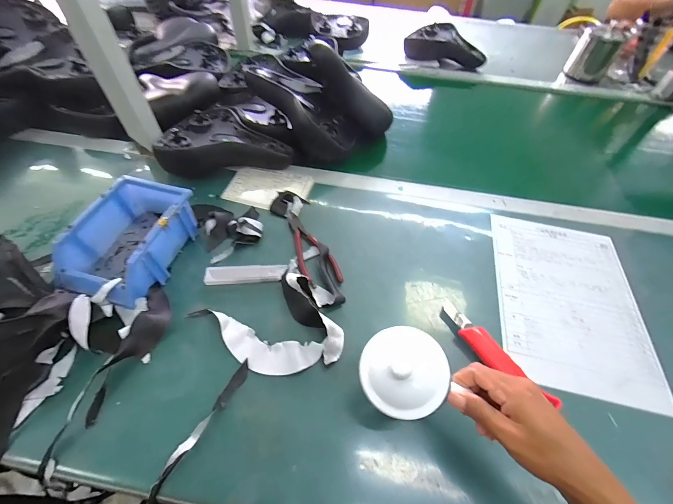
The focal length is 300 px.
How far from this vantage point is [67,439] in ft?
1.065

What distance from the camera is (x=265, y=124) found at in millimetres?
628

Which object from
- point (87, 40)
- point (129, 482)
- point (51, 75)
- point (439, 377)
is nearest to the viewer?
point (439, 377)

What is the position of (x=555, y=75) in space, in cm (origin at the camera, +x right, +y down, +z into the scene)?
(72.3, -58.5, 100.0)

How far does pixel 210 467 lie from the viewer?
0.315m

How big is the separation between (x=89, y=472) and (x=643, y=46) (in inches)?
59.21

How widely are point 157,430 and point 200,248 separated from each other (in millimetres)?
255

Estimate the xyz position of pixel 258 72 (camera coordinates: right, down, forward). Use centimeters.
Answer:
(-15.7, -36.0, 60.3)

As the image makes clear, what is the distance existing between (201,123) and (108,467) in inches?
22.97

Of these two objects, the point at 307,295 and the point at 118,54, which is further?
the point at 118,54

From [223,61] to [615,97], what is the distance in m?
1.227

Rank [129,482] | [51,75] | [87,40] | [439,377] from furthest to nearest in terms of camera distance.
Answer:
[51,75] → [87,40] → [129,482] → [439,377]

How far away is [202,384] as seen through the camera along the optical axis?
0.367 m

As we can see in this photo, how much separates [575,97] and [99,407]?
132.6 cm

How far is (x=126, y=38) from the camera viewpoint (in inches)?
34.60

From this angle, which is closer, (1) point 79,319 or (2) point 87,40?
(1) point 79,319

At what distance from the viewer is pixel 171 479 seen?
30.5 centimetres

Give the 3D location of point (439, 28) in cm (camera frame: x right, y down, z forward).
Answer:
(33.4, -72.4, 97.8)

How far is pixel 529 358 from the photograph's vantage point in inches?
16.24

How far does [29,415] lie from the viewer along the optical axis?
0.340 meters

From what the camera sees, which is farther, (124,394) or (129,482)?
(124,394)

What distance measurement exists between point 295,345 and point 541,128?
114.4cm

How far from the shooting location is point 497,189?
123.1 centimetres
